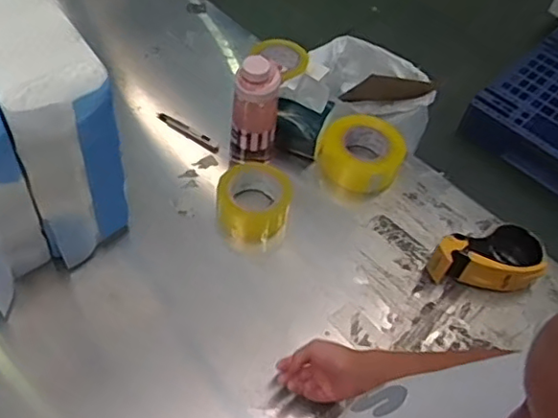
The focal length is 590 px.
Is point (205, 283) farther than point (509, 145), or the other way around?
point (509, 145)

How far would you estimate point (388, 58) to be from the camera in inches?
61.03

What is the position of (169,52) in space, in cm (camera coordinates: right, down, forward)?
(-22.7, -32.3, 121.8)

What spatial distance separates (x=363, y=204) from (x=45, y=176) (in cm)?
52.0

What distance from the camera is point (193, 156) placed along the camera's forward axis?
3.366 ft

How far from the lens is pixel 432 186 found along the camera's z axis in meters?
1.048

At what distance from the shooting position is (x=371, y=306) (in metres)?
0.902

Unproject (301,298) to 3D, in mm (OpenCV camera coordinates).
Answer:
(34, 135, 896)

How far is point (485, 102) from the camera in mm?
2129

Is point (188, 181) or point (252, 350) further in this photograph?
point (188, 181)

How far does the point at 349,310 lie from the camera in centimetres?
89.2

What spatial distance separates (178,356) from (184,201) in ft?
0.864

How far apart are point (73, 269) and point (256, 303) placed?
28.4 centimetres

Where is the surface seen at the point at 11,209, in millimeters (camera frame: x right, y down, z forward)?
(-349, 1, 757)

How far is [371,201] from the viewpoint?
1.020m

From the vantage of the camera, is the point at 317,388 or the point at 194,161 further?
the point at 194,161

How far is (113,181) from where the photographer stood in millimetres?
841

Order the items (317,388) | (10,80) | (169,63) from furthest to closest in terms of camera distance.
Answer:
(169,63), (317,388), (10,80)

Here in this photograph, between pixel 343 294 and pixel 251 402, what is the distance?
217mm

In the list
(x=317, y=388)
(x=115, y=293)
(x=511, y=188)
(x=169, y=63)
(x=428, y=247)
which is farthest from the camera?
(x=511, y=188)

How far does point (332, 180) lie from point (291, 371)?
37.2 centimetres

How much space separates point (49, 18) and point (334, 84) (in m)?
0.997

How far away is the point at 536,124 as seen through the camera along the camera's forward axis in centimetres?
211.3
